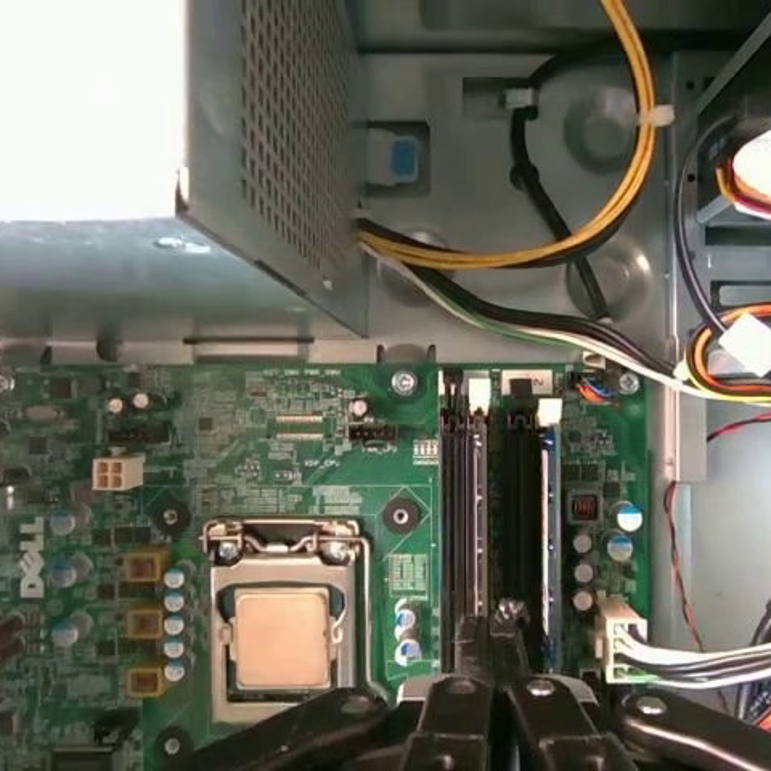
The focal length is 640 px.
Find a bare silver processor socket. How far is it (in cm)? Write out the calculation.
Location: (285, 636)
Edge pixels: (212, 622), (367, 613)
Size in the image = √((367 - 212)² + (622 - 613)²) = 155 px
Real size ≈ 4.9 cm
Depth = focal length × real size / size in the image = 640 × 4.9 / 155 = 20.2 cm
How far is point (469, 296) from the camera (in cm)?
20.0
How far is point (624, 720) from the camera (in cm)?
10.0
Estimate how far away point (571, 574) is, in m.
0.198
